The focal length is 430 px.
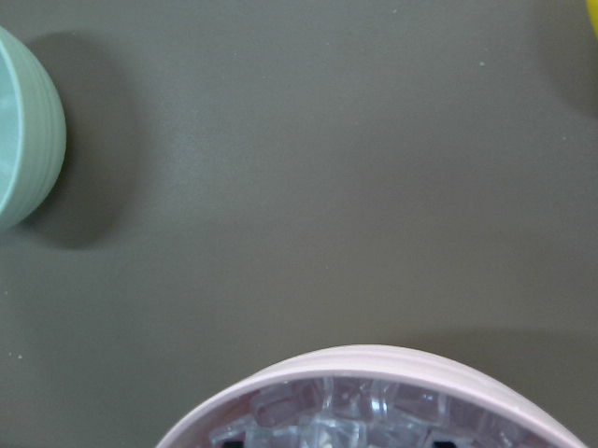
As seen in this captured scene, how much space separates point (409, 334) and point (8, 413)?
29.6cm

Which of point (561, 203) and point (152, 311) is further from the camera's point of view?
point (152, 311)

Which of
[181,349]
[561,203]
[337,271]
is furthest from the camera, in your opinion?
[181,349]

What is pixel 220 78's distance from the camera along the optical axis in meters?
0.243

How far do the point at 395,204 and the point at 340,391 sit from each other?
9.7 cm

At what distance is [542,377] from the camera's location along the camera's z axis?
0.210m

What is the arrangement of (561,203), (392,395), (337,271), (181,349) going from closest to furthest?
(392,395), (561,203), (337,271), (181,349)

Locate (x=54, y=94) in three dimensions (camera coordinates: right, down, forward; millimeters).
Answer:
(-139, -73, 244)

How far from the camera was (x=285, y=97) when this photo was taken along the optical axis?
233mm

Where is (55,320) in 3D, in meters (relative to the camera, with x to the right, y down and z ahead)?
(-0.166, 0.067, 0.293)

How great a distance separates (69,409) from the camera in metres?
0.297

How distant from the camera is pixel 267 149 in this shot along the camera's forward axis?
23.9cm

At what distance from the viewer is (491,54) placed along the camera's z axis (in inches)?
8.00

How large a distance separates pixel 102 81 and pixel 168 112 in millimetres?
50

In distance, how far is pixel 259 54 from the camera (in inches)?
9.26

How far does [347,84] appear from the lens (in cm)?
22.3

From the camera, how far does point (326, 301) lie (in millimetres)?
237

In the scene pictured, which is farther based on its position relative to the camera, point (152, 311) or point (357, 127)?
point (152, 311)

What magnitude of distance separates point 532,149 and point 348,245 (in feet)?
0.325

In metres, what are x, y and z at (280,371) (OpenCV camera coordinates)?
(-0.008, 0.059, 0.171)

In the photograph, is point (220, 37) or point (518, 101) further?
point (220, 37)

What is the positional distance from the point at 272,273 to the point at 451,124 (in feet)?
0.404

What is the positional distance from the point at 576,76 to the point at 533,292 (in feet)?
0.333
